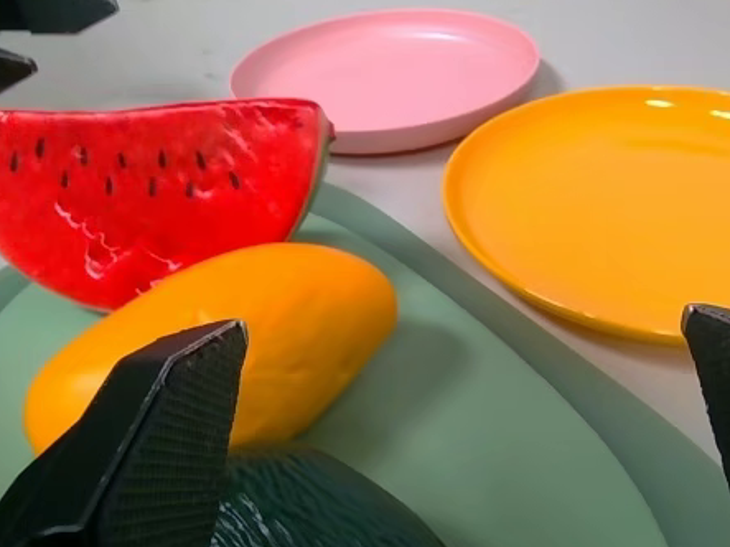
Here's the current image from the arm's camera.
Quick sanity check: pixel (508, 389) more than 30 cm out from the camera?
No
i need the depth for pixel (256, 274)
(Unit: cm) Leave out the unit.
19.2
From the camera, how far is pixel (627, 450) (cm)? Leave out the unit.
19.1
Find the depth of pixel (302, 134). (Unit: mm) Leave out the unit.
236
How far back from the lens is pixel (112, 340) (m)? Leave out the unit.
0.176
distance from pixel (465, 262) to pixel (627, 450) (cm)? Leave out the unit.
10.6
